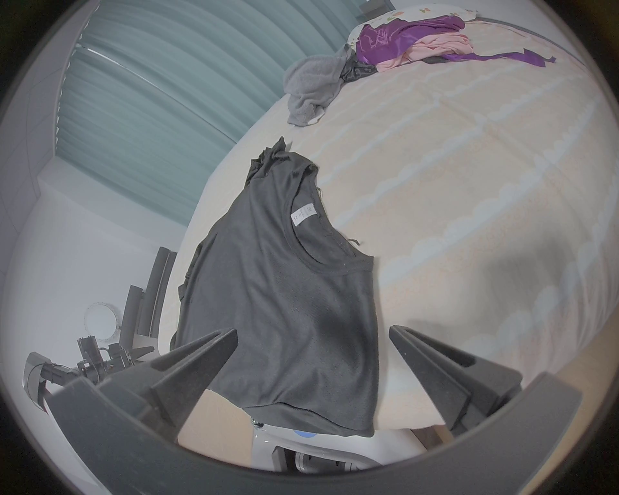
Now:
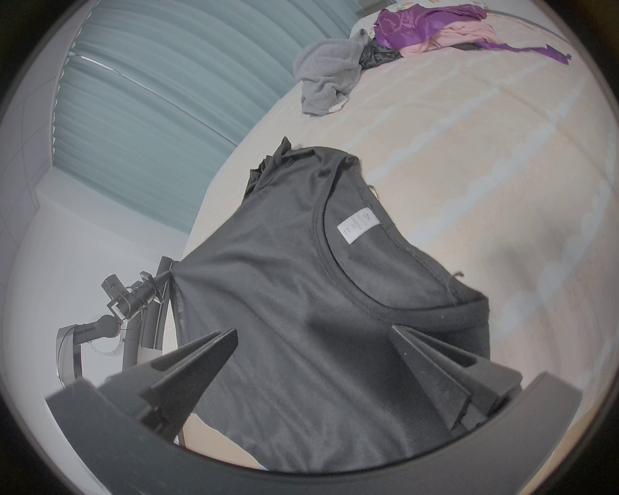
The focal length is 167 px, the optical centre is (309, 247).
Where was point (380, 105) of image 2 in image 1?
[343, 122]
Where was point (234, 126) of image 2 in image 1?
[234, 124]
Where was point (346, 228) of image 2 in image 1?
[295, 216]
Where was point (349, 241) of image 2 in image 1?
[296, 224]
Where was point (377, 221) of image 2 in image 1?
[315, 212]
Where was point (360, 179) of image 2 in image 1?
[313, 183]
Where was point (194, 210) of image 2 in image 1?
[193, 203]
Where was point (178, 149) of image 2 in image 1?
[180, 143]
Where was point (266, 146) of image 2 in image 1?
[259, 148]
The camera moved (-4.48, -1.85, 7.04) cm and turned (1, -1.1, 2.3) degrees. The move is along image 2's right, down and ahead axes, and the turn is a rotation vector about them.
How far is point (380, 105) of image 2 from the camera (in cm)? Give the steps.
In image 1: (343, 122)
Lens distortion: too large to triangulate
Depth by eye ≈ 18.0 cm
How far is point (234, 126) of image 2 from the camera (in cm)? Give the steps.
In image 1: (234, 124)
Lens distortion: too large to triangulate
Depth by eye ≈ 118.9 cm
